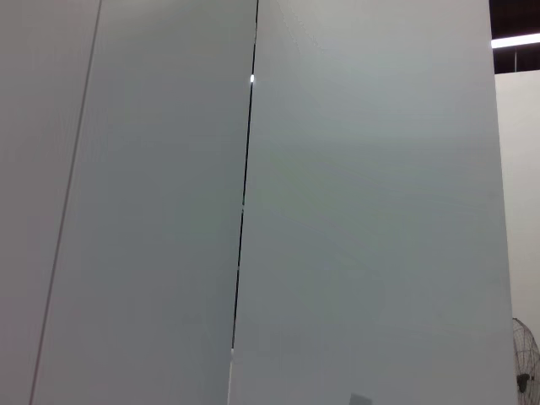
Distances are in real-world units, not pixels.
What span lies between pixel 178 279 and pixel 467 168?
45.6 centimetres

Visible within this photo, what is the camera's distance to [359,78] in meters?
0.872

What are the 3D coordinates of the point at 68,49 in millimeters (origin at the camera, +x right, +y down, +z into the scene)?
(-183, -146, 486)

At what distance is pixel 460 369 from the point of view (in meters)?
0.705

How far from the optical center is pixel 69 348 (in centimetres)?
47.4

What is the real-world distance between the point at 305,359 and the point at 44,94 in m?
0.523

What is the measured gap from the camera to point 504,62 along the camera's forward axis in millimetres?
3387

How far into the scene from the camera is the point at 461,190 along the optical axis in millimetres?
769

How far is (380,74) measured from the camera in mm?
860

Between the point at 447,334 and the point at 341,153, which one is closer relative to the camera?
the point at 447,334

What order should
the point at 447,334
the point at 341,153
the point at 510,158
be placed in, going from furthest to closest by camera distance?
the point at 510,158 → the point at 341,153 → the point at 447,334

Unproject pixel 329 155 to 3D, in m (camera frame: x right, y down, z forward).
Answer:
(0.108, -0.081, 0.851)

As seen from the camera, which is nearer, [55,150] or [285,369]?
[55,150]

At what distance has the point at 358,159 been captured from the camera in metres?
0.834

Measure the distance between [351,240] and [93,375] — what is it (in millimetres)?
437

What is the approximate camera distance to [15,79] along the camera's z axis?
425 millimetres

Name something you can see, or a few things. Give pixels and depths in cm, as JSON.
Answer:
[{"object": "grey panelled wall", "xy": [338, 210], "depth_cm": 82.1}]

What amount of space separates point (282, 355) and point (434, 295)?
0.241 metres
